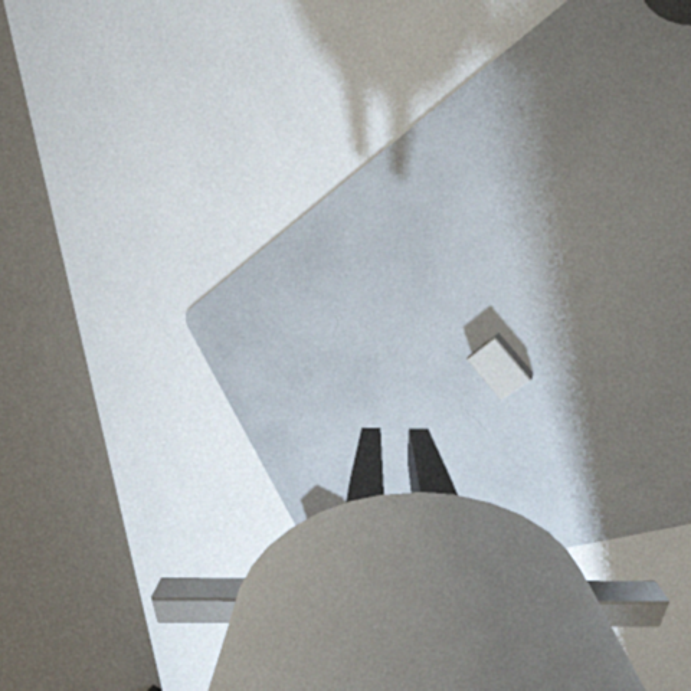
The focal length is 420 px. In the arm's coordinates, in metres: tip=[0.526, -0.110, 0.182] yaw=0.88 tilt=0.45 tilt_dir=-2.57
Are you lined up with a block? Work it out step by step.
Block: at (500, 366)
Where the gripper would land: (459, 367)
Offset right in the picture: about 0.026 m
Offset up in the picture: about 0.008 m
Picture right, in the arm's axes = (cos(yaw), sin(yaw)) = (cos(0.88), sin(0.88)) = (0.637, 0.771)
Picture up, in the arm's axes = (-sin(yaw), cos(yaw)) = (-0.771, 0.637)
Move = offset right * picture right + offset up * picture up = 0.026 * (0.637, 0.771) + 0.008 * (-0.771, 0.637) = (0.010, 0.025) m
Target = tip + move = (0.526, -0.110) + (0.010, 0.025) = (0.536, -0.085) m
Distance to move = sqrt(0.010^2 + 0.025^2) = 0.027 m
Lined up (within 0.02 m)? 0.027 >= 0.02, so no
